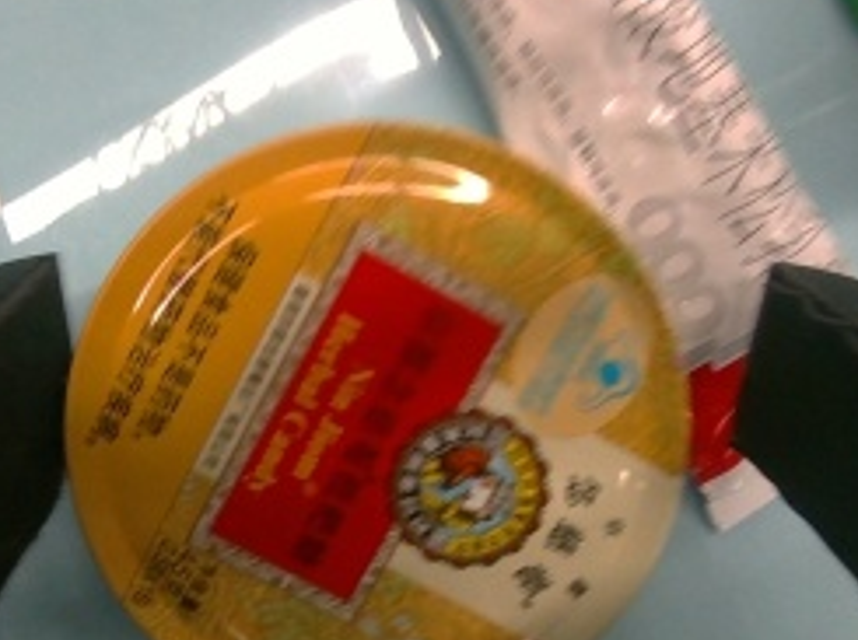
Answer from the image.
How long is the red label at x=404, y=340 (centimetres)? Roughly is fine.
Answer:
3
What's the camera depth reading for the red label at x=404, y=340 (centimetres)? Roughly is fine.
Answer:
8
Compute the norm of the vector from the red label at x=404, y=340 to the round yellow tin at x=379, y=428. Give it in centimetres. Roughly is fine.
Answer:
1
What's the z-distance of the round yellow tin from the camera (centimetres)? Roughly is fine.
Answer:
8
